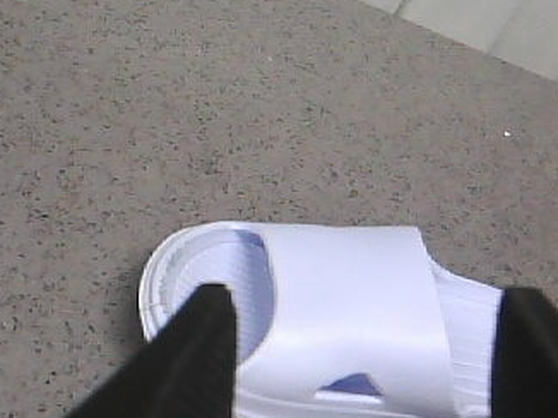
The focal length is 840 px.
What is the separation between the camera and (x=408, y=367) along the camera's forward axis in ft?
1.149

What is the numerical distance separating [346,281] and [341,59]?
0.808ft

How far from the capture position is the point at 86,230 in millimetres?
387

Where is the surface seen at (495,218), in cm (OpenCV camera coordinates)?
(13.7, 0.7, 53.1)

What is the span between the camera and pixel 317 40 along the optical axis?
0.573 m

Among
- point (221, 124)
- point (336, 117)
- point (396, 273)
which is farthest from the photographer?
point (336, 117)

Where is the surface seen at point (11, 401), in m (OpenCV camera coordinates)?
(-0.094, 0.067, 0.326)

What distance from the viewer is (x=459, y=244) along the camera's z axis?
497 millimetres

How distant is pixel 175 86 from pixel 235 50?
6.4cm

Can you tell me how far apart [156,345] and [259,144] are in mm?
382

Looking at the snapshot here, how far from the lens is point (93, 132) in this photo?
0.426 m

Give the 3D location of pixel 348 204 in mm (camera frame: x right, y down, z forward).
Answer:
(39, -2, 475)

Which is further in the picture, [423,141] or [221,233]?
[423,141]

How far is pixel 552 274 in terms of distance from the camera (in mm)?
518

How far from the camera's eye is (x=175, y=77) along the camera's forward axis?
18.90 inches

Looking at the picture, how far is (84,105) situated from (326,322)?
0.175 meters

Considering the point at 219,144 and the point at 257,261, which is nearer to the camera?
the point at 257,261

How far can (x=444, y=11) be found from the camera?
0.658 m

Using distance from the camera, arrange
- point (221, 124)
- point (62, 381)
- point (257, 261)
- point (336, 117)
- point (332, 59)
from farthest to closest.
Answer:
point (332, 59) → point (336, 117) → point (221, 124) → point (257, 261) → point (62, 381)

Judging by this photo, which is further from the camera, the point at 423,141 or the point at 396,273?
the point at 423,141

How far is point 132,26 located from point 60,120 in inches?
3.84

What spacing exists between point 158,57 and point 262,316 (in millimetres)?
185

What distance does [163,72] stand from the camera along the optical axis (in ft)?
1.572
